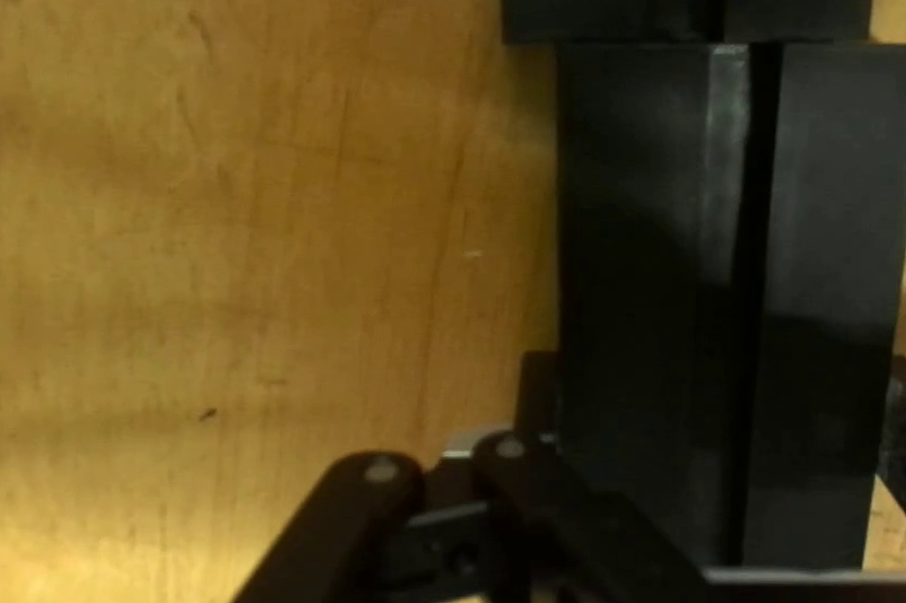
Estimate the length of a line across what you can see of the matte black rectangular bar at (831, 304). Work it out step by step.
Real span ≈ 2.4 cm
Edges: (764, 298), (898, 311)
Apparent span = √((898 - 764)² + (311 - 298)²) = 135 px
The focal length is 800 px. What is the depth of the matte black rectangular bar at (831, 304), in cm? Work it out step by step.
Depth = focal length · real span / apparent span = 800 · 2.4 / 135 = 14.2 cm
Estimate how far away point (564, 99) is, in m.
0.129
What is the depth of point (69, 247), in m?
0.156
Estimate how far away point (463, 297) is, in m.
0.163
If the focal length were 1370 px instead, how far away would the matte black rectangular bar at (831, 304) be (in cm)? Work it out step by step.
Depth = focal length · real span / apparent span = 1370 · 2.4 / 135 = 24.4 cm
